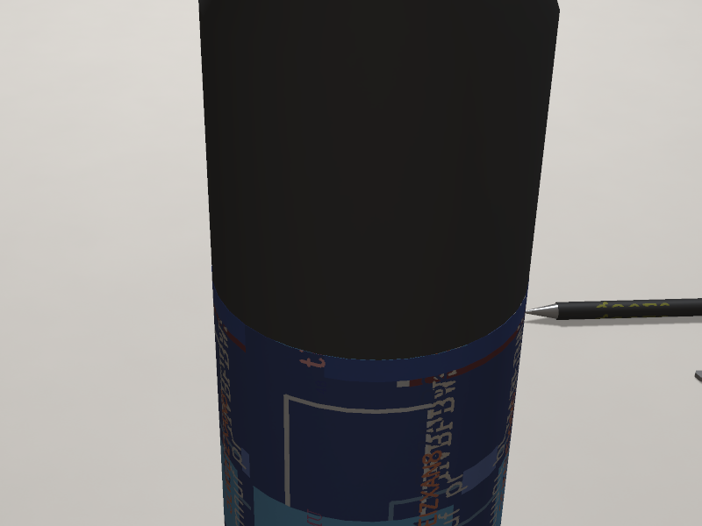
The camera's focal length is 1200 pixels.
Prompt: Depth reading at the spot at pixel <448, 473>? [inches] Format: JSON
Response: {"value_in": 12.8}

Prompt: Distance of the spot at pixel <25, 46> from the lens? [inches] Format: JSON
Response: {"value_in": 34.3}

Prompt: Tell me how far into the scene the spot at pixel <265, 167> sits, measured from the camera. [inches] Format: JSON
Response: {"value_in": 11.0}

Prompt: Tell me how far into the scene the spot at pixel <332, 54> sits, measured from the camera. [inches] Format: JSON
Response: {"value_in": 10.2}

Prompt: Along the viewing direction, how far away is the spot at pixel <441, 498>? [inches] Format: JSON
Response: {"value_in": 13.0}

